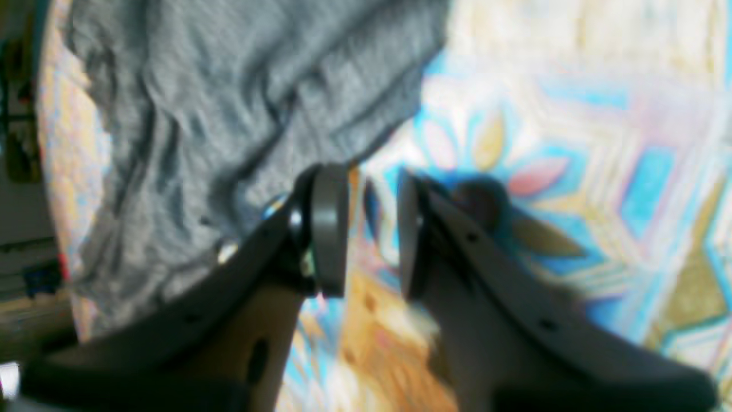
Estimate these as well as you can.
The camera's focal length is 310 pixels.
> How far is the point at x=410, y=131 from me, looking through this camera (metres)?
I'd estimate 0.140 m.
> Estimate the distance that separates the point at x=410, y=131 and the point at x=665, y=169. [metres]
Looks like 0.087 m.
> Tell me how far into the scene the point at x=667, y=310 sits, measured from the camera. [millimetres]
The depth is 92 mm.
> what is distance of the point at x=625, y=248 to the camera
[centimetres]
Depth: 9.7 cm.
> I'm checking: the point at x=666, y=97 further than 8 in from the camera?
no
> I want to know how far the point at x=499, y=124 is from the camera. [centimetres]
Close to 11.7 cm.
